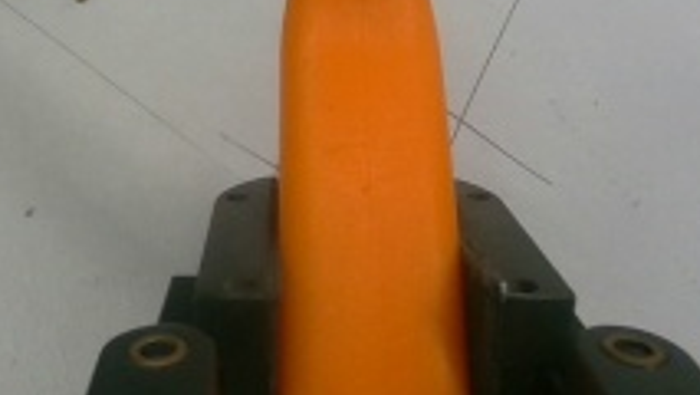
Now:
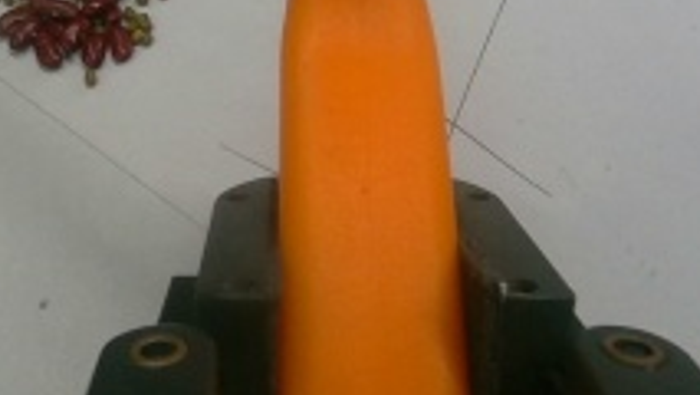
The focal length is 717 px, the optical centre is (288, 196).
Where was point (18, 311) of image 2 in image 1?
[5, 218]
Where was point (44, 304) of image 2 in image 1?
[32, 213]
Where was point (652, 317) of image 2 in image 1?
[635, 245]
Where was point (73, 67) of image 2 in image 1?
out of view
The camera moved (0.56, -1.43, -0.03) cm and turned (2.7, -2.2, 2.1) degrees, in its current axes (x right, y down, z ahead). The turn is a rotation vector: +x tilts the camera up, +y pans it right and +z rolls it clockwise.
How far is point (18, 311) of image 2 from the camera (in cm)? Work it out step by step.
Match in image 1: (5, 218)
Lens distortion: small
Without the rotation = (5, 218) rotated by (-2.7, 2.2, -2.1) degrees = (37, 261)
Parallax in y = 261 − 311 = -50 px
Pixels from centre = 261 − 196 = 65 px
Depth = (focal length × move down − pixels from centre × move ahead) / parallax = (717 × (-1.43) − 65 × (-0.03)) / (-50) = (-1025.31 − (-1.95)) / (-50) = -1023.36 / (-50) = 20.5 cm
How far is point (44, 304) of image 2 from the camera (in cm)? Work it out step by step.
Match in image 1: (32, 213)
Lens distortion: small
Without the rotation = (32, 213) rotated by (-2.7, 2.2, -2.1) degrees = (63, 255)
Parallax in y = 255 − 304 = -49 px
Pixels from centre = 255 − 196 = 59 px
Depth = (focal length × move down − pixels from centre × move ahead) / parallax = (717 × (-1.43) − 59 × (-0.03)) / (-49) = (-1025.31 − (-1.77)) / (-49) = -1023.54 / (-49) = 20.9 cm
